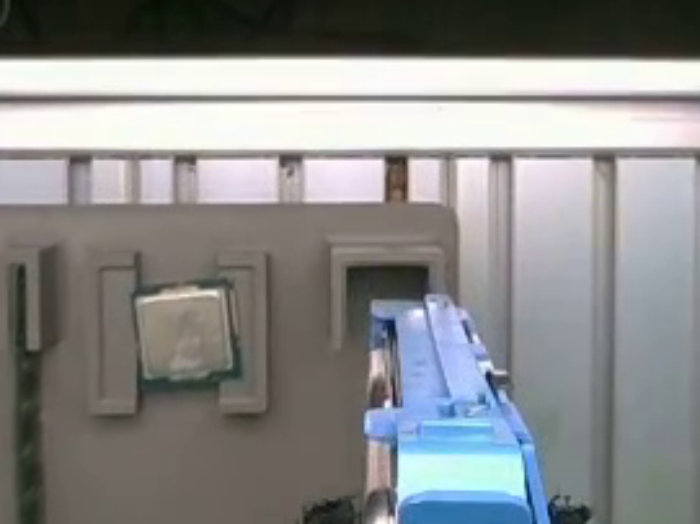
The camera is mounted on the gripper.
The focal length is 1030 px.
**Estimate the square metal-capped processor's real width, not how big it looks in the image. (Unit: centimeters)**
The physical width of the square metal-capped processor comes out to 3.5cm.

